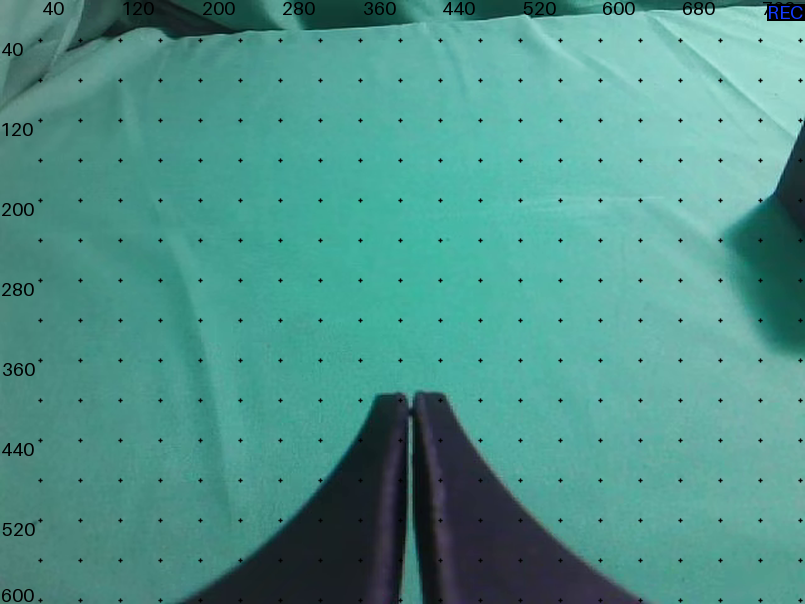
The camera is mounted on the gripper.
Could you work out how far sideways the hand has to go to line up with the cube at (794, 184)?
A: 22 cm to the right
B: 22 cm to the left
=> A
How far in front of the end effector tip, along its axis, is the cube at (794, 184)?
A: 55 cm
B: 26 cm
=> B
